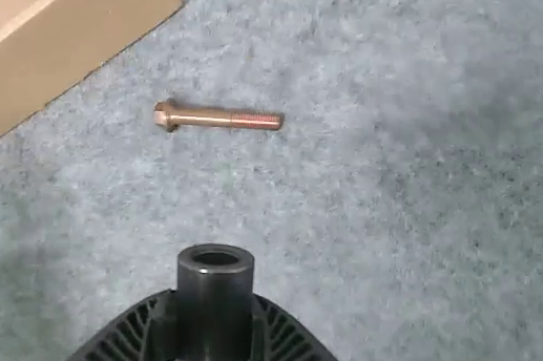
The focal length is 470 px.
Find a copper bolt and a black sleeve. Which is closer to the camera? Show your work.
Copper bolt: at (217, 115), depth ~ 28.2 cm
Black sleeve: at (213, 323), depth ~ 11.1 cm
Comparison: 11.1 < 28.2
Closer to the camera: black sleeve
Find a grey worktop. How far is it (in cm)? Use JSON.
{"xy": [419, 187], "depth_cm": 25.8}
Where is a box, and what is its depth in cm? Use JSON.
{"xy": [30, 56], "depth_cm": 27.4}
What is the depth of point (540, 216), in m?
0.243
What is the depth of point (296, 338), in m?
0.107
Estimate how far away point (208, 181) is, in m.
0.288
